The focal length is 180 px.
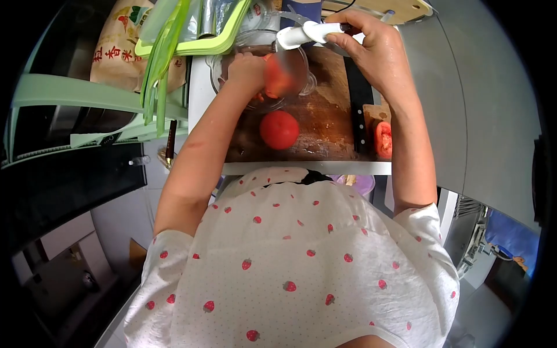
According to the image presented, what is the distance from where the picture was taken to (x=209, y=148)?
0.724ft

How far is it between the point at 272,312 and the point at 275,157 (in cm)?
34.6

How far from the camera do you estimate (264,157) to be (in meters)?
0.419

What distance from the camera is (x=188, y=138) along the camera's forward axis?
22.3 cm

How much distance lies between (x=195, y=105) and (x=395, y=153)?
453mm

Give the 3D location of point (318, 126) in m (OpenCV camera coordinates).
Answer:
(0.102, -0.128, 0.396)

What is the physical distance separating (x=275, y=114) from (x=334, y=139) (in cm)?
15.5

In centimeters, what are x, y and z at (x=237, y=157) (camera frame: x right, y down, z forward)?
(-8.9, -5.7, 42.0)

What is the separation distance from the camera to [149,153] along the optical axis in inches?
46.98

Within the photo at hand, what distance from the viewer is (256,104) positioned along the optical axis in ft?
1.240

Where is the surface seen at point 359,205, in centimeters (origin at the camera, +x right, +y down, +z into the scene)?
(11.4, 3.2, 21.8)

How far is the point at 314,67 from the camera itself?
1.184 ft

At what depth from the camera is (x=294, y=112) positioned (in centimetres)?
38.8

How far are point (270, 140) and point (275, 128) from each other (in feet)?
0.085

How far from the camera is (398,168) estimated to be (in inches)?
8.35

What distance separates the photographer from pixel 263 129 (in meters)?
0.350
